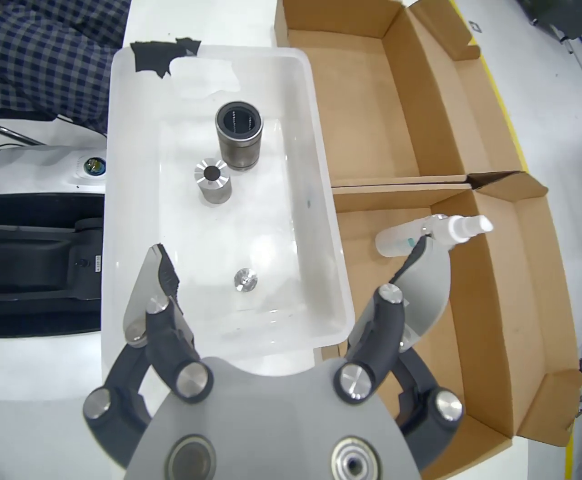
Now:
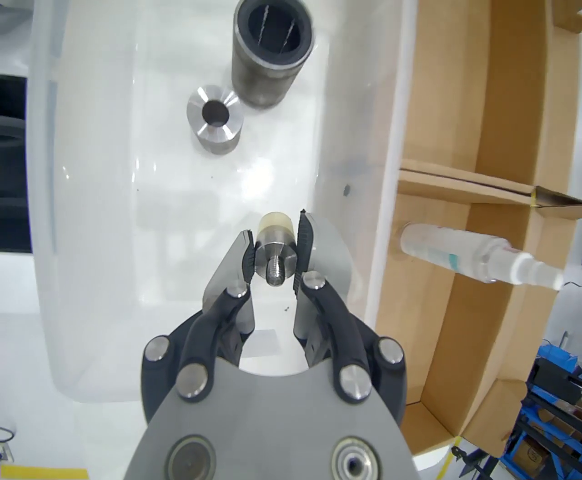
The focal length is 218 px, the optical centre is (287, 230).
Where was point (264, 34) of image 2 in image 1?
[236, 127]
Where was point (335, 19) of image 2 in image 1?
[281, 109]
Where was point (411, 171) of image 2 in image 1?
[352, 186]
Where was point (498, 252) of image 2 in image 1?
[437, 222]
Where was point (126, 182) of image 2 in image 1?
[155, 233]
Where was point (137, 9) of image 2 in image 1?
[159, 127]
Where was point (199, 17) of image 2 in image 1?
[198, 126]
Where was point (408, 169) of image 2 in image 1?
[348, 186]
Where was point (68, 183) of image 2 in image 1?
[115, 238]
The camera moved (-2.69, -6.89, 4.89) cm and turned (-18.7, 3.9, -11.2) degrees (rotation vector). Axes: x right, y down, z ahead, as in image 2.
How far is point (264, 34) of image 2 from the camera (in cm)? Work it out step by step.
In image 1: (236, 127)
Lens distortion: too large to triangulate
Depth by eye ≈ 14.2 cm
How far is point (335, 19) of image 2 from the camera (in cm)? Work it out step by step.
In image 1: (281, 109)
Lens distortion: too large to triangulate
Depth by eye ≈ 18.1 cm
